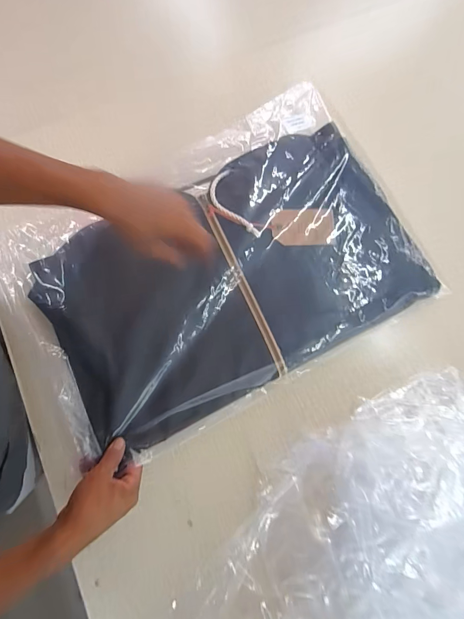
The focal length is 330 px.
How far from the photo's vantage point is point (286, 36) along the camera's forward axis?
38.62 inches

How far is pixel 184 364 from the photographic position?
19.20 inches

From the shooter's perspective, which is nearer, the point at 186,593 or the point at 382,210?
the point at 186,593

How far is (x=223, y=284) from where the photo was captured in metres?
0.498

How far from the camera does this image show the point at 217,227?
20.27 inches

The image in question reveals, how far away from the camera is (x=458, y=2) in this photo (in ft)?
2.427

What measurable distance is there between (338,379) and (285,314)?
13.9cm

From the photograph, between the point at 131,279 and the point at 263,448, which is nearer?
the point at 131,279

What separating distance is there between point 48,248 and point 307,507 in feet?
1.801

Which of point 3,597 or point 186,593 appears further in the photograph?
point 186,593

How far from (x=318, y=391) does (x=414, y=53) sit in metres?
0.868

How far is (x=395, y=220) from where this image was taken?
56.4 cm

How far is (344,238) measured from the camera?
54.4cm

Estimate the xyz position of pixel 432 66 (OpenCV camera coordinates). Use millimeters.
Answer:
(475, -596, 843)

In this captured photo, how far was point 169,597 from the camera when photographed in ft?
1.569

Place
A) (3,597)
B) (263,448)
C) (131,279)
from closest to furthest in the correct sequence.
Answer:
1. (3,597)
2. (131,279)
3. (263,448)

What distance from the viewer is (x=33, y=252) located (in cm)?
48.6

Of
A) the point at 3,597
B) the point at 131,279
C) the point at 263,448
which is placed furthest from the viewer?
the point at 263,448

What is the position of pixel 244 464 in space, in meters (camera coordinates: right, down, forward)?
(0.012, 0.224, 0.518)

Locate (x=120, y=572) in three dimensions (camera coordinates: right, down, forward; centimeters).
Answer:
(-16.1, 36.5, 47.5)

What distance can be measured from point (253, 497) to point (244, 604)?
13.0cm

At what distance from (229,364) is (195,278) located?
0.136 meters

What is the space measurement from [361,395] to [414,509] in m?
0.145
